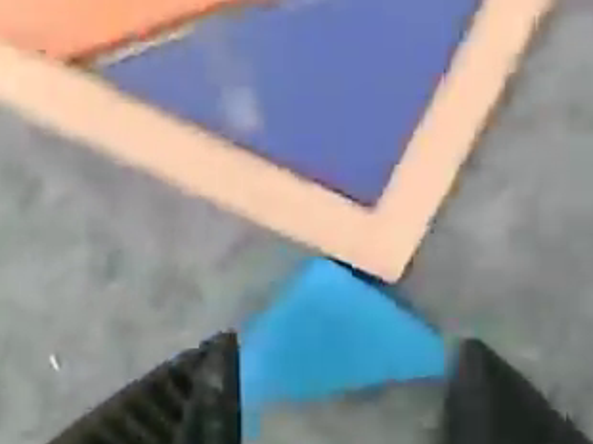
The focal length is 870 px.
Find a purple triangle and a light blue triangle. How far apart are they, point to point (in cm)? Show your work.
Purple triangle: pixel (310, 75), depth ≈ 13.6 cm
Light blue triangle: pixel (339, 326), depth ≈ 14.7 cm
Gap across the image ≈ 4.1 cm
Depth gap = 14.7 - 13.6 = 1.1 cm
Straight-line distance = √(gap across the image² + depth gap²) = √(4.1² + 1.1²) = 4.2 cm
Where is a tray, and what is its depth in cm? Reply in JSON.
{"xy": [25, 83], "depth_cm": 13.2}
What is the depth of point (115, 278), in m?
0.150
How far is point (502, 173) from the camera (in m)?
0.153
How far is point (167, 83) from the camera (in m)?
0.134
